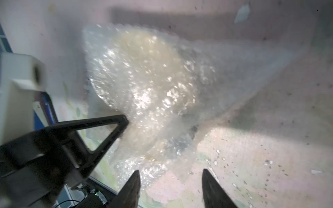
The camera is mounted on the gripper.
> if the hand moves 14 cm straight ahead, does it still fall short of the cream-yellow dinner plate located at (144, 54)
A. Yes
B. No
B
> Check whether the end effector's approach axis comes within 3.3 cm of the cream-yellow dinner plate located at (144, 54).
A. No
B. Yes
A
